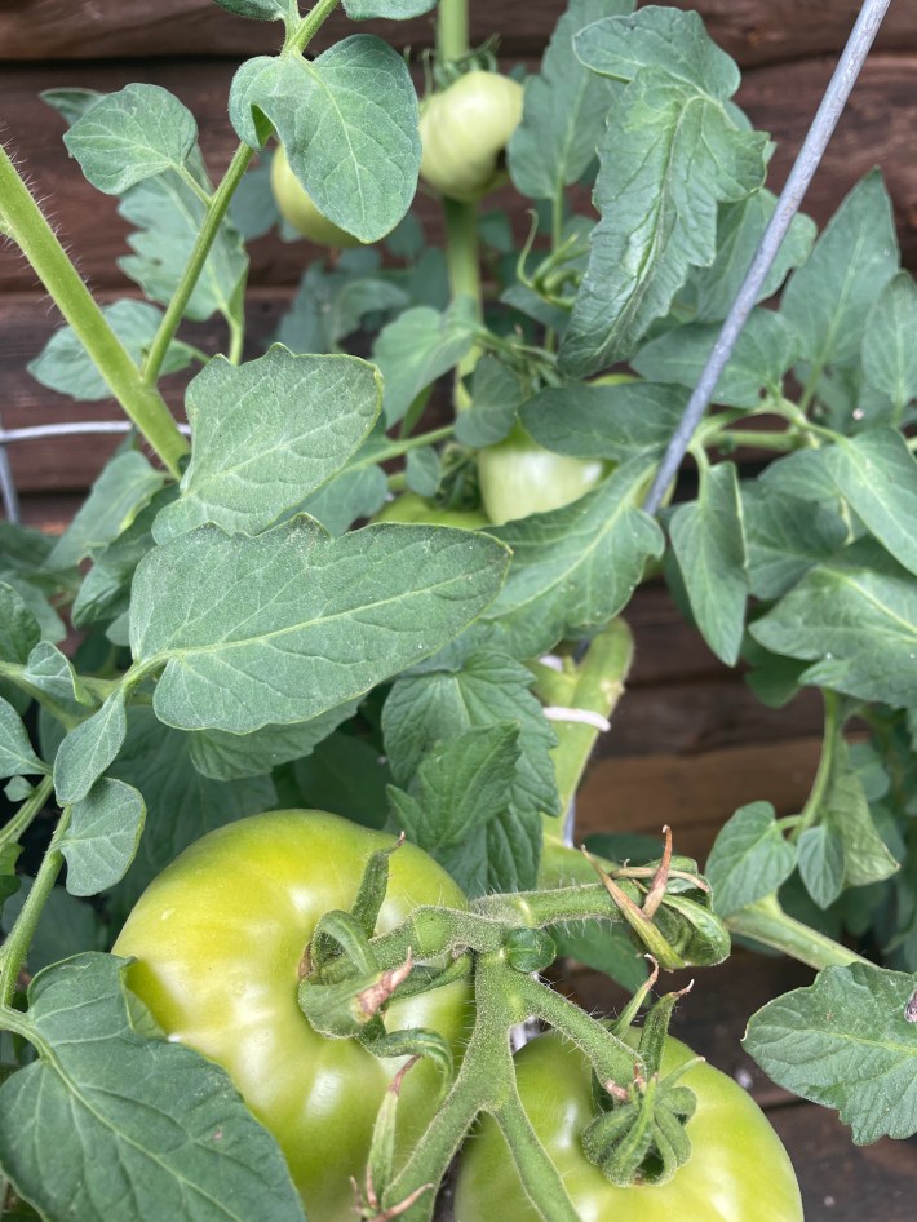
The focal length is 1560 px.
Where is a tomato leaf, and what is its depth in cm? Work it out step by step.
Position in the image: (298, 616)
Endpoints: (133, 650), (503, 572)
Size in pixels = √((503 − 133)² + (650 − 572)²) = 378 px
Physical size ≈ 10.1 cm
Depth = focal length × physical size / size in pixels = 1560 × 10.1 / 378 = 41.7 cm
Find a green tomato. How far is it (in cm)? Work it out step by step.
Position in the image: (469, 133)
Endpoints: (446, 195), (492, 72)
Size in pixels = √((492 − 446)² + (195 − 72)²) = 131 px
Physical size ≈ 5.3 cm
Depth = focal length × physical size / size in pixels = 1560 × 5.3 / 131 = 63.1 cm
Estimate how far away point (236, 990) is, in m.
0.419
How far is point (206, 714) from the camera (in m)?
0.423
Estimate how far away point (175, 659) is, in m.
0.434
